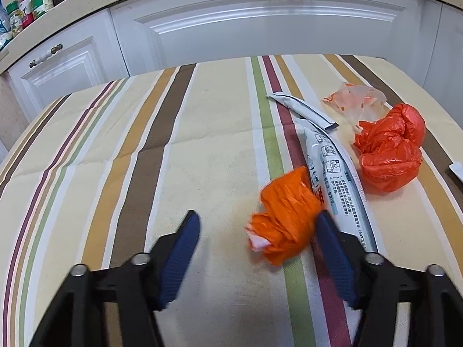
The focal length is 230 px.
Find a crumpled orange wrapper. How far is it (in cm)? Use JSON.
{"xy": [286, 218], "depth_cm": 11.4}
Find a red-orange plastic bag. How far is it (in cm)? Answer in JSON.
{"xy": [391, 149], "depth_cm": 14.7}
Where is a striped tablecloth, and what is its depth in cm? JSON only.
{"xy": [130, 156], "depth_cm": 20.8}
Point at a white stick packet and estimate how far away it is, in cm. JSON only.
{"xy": [304, 110], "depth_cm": 22.5}
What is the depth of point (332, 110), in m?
0.238
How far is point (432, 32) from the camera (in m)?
0.434
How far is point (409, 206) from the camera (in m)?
0.147
